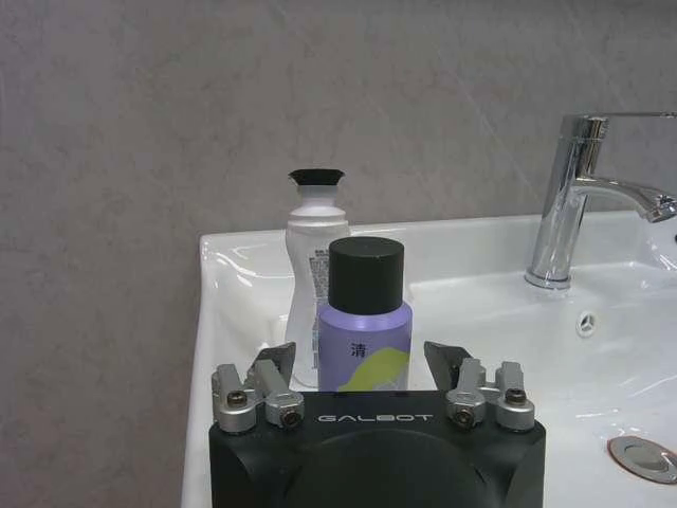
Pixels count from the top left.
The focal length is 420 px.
In camera coordinates, the white bottle @ x=314, y=238 has a depth of two hundred sixty-one millimetres.
Measured from the camera, the point at x=407, y=59 is four hundred forty-five millimetres away.
The white bottle @ x=314, y=238 and the point at x=414, y=132 are two hundred sixty-six millimetres apart.
Measured from the camera, the farther of the point at x=116, y=417 and the point at x=584, y=470 is the point at x=116, y=417.
Seen from the camera, the point at x=414, y=132 lies at a depth of four hundred seventy millimetres.
